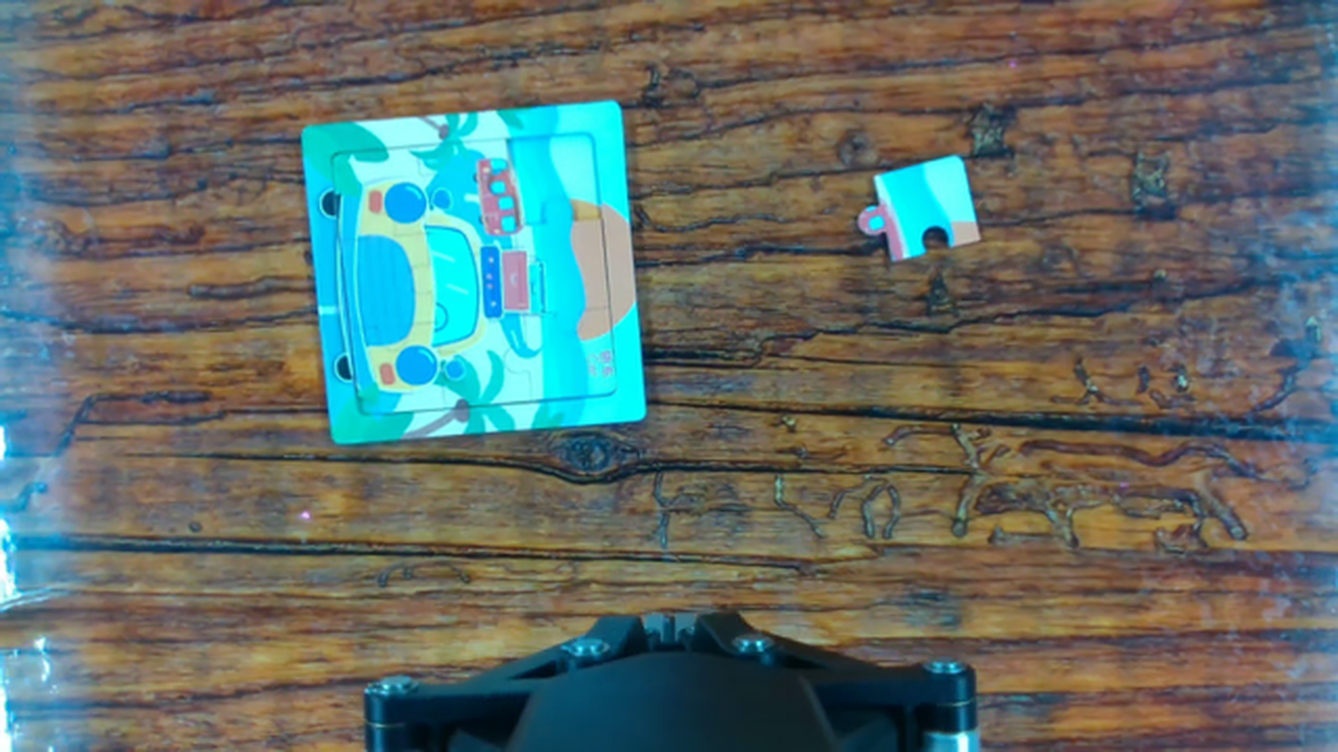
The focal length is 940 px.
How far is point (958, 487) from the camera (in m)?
0.443
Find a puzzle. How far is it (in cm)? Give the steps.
Position in the image: (927, 205)
Opposite edges: (860, 223), (970, 197)
Apparent size = sqrt((970 - 860)^2 + (223 - 197)^2) = 113 px
True size ≈ 5.1 cm
Depth = focal length * true size / apparent size = 940 * 5.1 / 113 = 42.4 cm
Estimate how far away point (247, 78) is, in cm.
44.4
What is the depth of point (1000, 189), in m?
0.436
